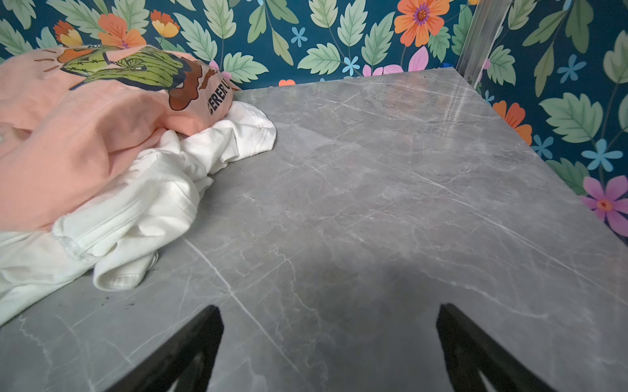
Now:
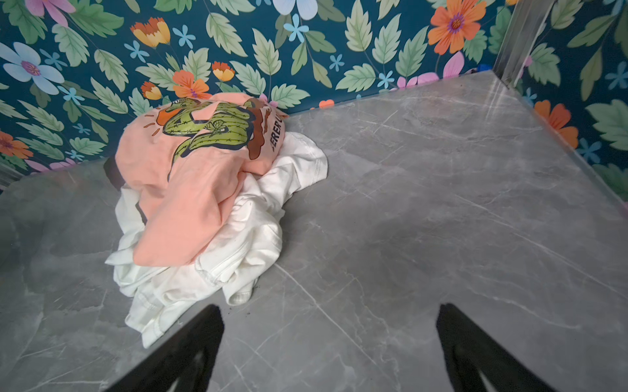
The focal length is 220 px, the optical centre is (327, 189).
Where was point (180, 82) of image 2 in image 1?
[109, 29]
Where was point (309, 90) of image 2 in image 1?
[268, 65]
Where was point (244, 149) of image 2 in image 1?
[163, 93]
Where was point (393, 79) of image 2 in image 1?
[359, 67]
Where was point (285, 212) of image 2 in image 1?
[213, 182]
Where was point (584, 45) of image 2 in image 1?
[538, 43]
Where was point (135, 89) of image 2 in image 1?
[46, 29]
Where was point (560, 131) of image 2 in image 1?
[516, 129]
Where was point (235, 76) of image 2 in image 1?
[180, 34]
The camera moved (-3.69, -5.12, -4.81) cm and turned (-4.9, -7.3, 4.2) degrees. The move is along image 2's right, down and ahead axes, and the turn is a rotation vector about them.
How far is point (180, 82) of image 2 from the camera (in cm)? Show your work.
Match in image 1: (109, 29)
Lens distortion: small, but non-square pixels can throw off triangulation
Depth by eye ≈ 41.4 cm
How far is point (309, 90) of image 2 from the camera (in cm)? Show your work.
Match in image 1: (268, 65)
Lens distortion: small, but non-square pixels can throw off triangulation
Depth by eye ≈ 42.2 cm
